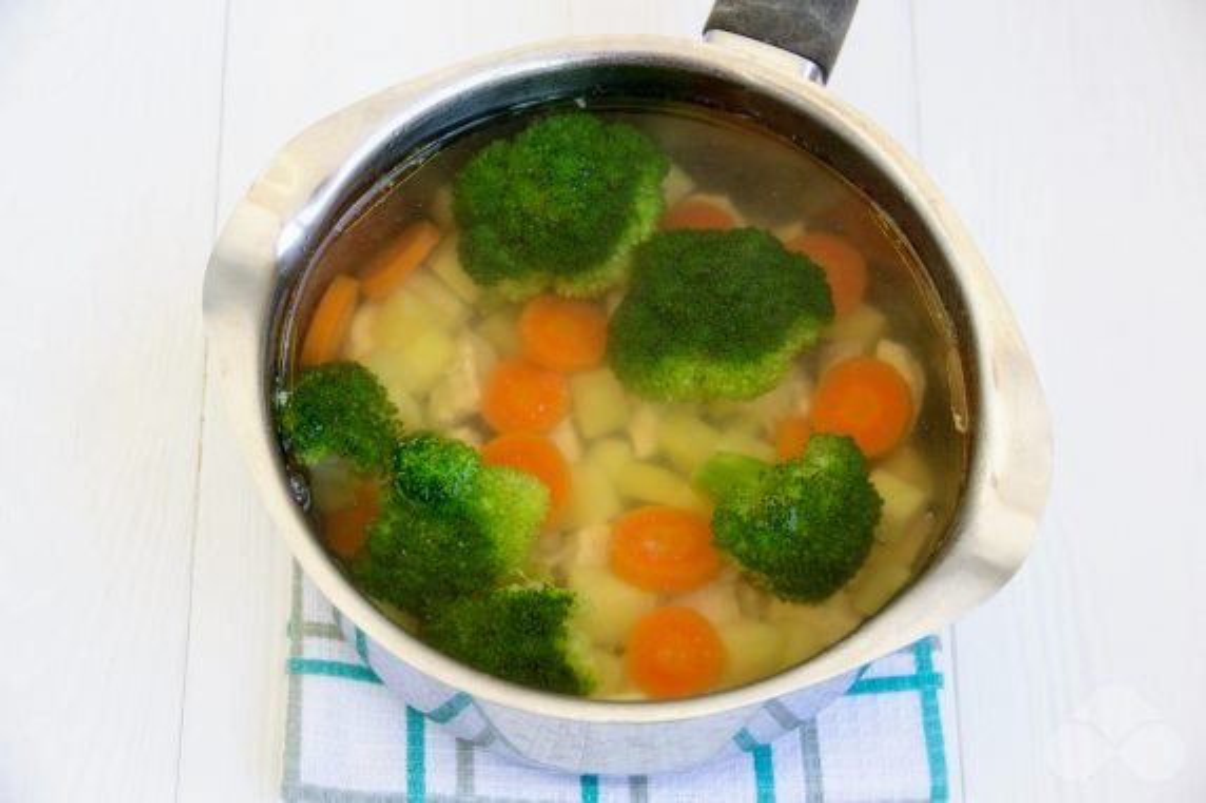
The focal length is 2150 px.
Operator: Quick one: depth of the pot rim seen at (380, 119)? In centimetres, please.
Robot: It's about 50.0 cm away.
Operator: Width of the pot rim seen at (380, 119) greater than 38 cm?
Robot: No
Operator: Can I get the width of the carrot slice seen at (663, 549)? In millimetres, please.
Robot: I'd put it at 26 mm.
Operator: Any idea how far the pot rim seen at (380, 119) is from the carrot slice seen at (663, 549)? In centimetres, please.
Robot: They're about 12.0 cm apart.
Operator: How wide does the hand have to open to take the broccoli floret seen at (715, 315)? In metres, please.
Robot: Best guess: 0.054 m.
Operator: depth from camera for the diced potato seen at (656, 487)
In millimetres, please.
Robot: I'd say 515 mm.
